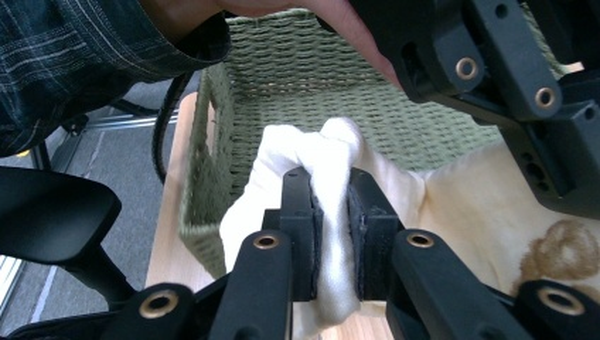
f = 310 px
<question>Given 58 millimetres, is the spot at (477, 108) nearer the camera than that?</question>
<answer>no</answer>
<question>Could you check if the spot at (149, 122) is closer to the camera than 3200 millimetres?</question>
<answer>yes</answer>
<question>What's the camera depth reading for the spot at (521, 129)?</question>
<answer>88 millimetres</answer>
<question>depth from camera for the spot at (493, 55)</question>
<answer>78 millimetres</answer>
<question>Check the photo: how much farther is the spot at (310, 78) than the spot at (98, 214)?</question>
<answer>102 millimetres</answer>
